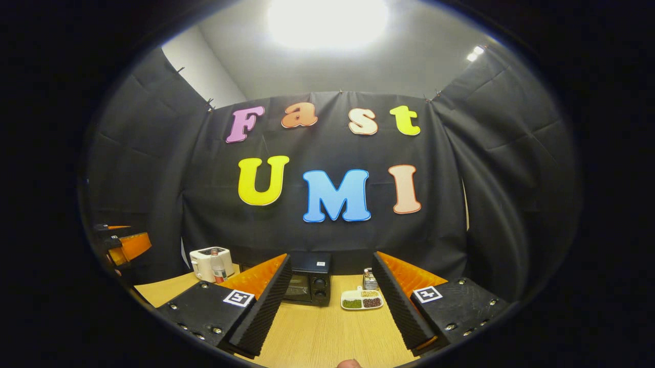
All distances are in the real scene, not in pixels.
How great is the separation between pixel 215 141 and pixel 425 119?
1517 millimetres

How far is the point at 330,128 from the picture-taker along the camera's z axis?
913mm

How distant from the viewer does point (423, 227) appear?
763 millimetres

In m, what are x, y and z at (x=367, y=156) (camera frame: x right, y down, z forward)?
(0.201, -0.189, 0.858)

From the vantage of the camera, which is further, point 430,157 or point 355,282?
point 430,157

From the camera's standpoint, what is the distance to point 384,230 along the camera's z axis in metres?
0.766

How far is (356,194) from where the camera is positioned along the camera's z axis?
806mm

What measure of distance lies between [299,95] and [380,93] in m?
0.607

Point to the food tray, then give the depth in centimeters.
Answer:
[362, 300], 45.9 centimeters

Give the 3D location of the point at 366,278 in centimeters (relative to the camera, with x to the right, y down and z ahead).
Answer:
(15.4, 44.1, 58.4)

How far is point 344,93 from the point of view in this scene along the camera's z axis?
1.017 m

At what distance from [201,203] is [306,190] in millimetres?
721

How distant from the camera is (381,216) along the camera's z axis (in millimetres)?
782

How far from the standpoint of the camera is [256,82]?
66.01 inches

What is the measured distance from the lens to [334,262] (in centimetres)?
74.7

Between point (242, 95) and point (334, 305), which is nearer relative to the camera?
point (334, 305)

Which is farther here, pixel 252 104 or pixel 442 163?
pixel 252 104

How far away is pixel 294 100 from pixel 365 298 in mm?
1346
